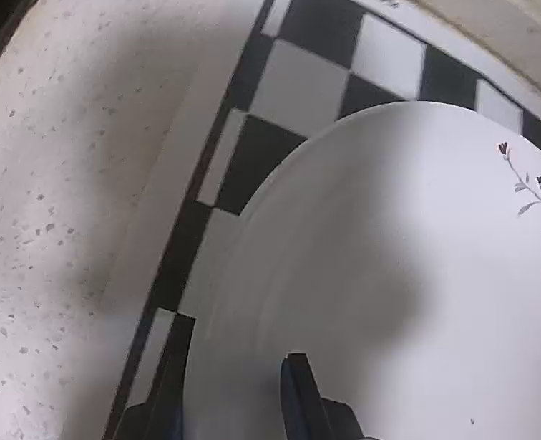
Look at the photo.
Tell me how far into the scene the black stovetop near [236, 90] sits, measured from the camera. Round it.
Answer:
no black stovetop in view
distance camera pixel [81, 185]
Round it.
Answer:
7 in
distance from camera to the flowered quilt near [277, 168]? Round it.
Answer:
not in view
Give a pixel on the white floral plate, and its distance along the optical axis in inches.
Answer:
[411, 309], 7 in
